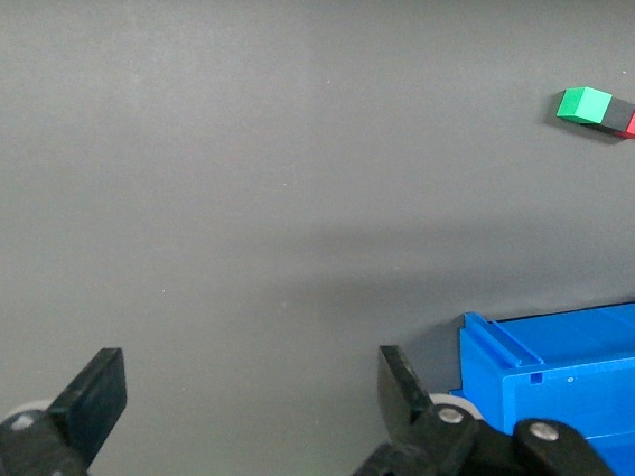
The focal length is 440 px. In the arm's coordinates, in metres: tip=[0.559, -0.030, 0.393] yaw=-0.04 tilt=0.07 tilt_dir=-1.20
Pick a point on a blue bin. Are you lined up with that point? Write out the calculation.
Blue bin: pixel (559, 366)
Going straight down, the gripper lands at: (263, 213)
Offset right in the image: about 0.306 m
Offset up in the image: about -0.149 m
Image right, in the arm's axes = (cos(yaw), sin(yaw)) = (cos(-0.04), sin(-0.04)) = (0.999, -0.040)
Image up, in the arm's axes = (-sin(yaw), cos(yaw)) = (0.040, 0.999)
Move = offset right * image right + offset up * image up = 0.306 * (0.999, -0.040) + (-0.149) * (0.040, 0.999) = (0.300, -0.161) m
New position = tip + move = (0.559, -0.030) + (0.300, -0.161) = (0.859, -0.191) m
Distance to move = sqrt(0.300^2 + (-0.161)^2) = 0.340 m
Lined up (within 0.02 m)? 0.340 >= 0.02, so no
